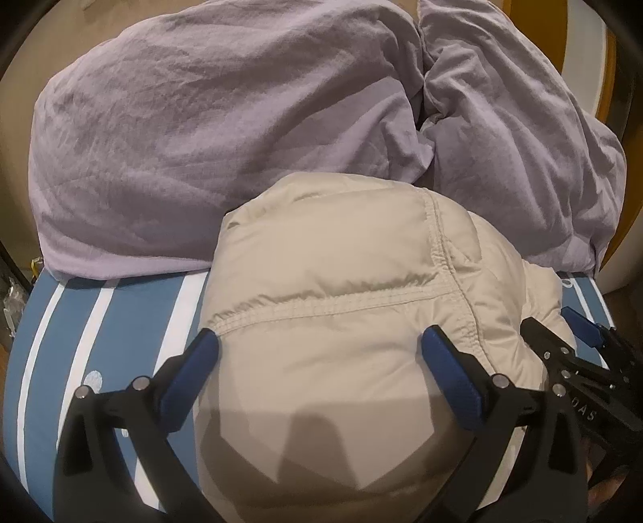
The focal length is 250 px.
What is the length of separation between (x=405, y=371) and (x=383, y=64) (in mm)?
275

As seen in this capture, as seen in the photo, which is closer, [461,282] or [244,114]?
[461,282]

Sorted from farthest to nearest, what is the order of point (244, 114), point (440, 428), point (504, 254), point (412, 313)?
1. point (244, 114)
2. point (504, 254)
3. point (412, 313)
4. point (440, 428)

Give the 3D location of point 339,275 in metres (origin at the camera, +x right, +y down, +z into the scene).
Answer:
(0.009, 0.006, 0.121)

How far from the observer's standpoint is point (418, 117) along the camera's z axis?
26.0 centimetres

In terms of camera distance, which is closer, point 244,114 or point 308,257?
point 308,257

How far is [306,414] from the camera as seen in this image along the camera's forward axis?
0.09 metres

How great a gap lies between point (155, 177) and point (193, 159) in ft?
0.15

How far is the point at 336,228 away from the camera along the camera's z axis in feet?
0.44

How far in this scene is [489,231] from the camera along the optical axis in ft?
0.48

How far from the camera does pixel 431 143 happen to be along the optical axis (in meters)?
0.24

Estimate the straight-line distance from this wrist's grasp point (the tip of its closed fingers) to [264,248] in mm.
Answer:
53

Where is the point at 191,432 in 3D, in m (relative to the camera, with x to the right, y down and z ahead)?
(-0.112, 0.147, 0.155)

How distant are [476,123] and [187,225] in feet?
1.04

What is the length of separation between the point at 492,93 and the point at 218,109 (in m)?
0.29

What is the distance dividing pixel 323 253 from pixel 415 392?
0.270 ft

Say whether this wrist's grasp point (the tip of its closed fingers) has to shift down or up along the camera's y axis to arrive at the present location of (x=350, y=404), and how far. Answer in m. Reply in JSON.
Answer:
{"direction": "down", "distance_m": 0.025}

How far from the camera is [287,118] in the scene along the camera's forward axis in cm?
18.3

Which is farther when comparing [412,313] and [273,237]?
[273,237]

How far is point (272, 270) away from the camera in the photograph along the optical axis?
126mm

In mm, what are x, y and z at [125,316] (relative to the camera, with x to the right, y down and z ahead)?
(-229, 63, 218)

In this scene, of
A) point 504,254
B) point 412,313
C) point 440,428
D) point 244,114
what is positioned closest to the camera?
point 440,428

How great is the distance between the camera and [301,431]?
0.09 meters

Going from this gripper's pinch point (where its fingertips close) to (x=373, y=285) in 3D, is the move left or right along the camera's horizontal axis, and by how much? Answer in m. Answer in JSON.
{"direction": "right", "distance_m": 0.027}

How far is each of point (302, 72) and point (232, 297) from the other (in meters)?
0.19

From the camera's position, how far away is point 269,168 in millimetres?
204

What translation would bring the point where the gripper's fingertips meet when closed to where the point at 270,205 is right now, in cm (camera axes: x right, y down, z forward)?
(-3.3, -7.4, 3.1)
